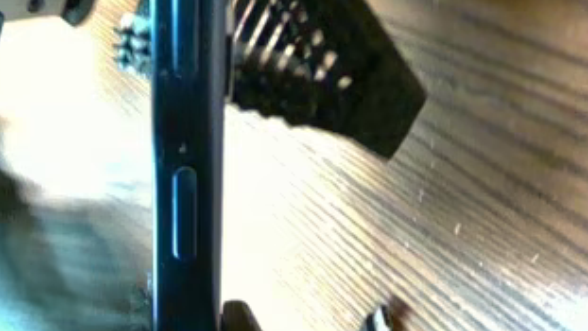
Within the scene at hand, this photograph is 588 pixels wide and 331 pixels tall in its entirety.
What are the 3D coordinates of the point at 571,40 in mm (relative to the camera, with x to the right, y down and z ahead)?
(54, -25, 128)

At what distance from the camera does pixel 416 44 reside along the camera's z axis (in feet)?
0.52

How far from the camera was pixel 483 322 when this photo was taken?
0.16 m

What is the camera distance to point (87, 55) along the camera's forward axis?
369 mm

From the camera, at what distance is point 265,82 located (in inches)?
4.66

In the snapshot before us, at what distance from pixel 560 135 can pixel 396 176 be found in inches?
1.96

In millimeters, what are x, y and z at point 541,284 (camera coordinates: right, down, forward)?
(54, 26, 147)

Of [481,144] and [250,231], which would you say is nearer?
[481,144]

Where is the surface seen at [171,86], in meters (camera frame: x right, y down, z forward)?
(-0.014, -0.009, 0.068)

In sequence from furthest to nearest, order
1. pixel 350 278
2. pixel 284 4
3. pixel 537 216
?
1. pixel 350 278
2. pixel 537 216
3. pixel 284 4

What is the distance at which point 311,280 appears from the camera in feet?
0.72

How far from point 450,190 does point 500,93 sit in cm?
2.9

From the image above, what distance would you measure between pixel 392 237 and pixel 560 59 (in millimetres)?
71

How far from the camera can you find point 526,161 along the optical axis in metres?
0.14

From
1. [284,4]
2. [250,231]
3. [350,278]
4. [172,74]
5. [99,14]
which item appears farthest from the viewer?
[99,14]

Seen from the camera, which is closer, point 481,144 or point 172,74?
point 172,74

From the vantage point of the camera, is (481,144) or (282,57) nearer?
(282,57)

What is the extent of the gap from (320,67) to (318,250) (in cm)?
10.2

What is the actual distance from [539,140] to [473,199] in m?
0.02

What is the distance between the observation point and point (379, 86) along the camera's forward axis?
0.399 feet

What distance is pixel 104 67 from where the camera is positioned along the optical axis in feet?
1.15

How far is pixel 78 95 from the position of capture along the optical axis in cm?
40.2

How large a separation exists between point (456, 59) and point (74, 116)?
32.6cm
